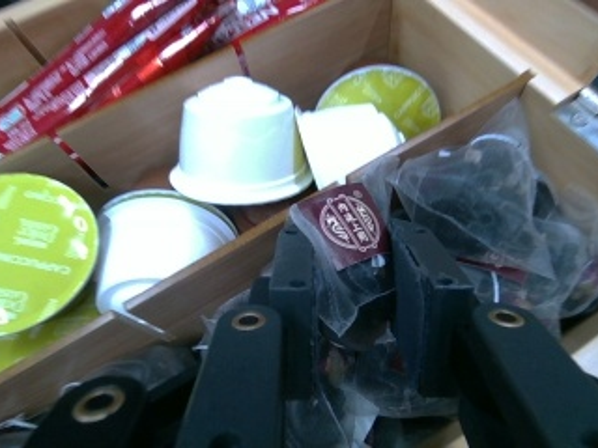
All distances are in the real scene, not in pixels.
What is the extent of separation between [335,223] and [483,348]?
42mm

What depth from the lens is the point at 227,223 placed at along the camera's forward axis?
145 millimetres

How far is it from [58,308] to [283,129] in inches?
3.43

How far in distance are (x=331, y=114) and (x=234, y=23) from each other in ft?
0.231

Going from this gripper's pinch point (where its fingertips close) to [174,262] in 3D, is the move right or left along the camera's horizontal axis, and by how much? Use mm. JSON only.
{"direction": "left", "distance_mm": 52}

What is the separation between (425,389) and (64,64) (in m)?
0.182

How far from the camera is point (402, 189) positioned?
3.63 inches

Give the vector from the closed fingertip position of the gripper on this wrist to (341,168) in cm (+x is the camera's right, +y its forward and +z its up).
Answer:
(0.0, 1.8, 2.4)

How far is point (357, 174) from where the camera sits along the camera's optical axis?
0.096m

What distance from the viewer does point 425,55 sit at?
6.20 inches

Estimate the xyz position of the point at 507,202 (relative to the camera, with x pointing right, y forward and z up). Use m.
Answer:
(0.059, 0.112, 0.006)

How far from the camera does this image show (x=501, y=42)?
5.16 inches

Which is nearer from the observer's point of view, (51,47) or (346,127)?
(346,127)

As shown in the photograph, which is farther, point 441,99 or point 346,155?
point 441,99

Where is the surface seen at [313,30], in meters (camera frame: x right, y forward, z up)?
(0.006, 0.154, 0.074)

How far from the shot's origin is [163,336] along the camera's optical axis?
0.398ft

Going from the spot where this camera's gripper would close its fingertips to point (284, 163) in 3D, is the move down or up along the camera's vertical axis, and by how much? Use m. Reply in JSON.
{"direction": "up", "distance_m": 0.027}

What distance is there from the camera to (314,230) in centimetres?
9.2

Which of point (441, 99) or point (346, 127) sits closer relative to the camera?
point (346, 127)

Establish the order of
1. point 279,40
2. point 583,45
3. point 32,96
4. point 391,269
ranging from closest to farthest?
point 391,269 → point 583,45 → point 279,40 → point 32,96

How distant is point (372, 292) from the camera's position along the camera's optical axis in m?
0.091

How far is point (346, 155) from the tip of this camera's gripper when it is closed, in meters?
0.035

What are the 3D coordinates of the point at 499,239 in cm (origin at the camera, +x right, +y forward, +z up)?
(5.7, 11.2, -0.4)

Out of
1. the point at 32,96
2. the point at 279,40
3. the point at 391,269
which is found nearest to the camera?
the point at 391,269

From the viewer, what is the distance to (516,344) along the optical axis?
6.0cm

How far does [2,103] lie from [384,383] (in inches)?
7.46
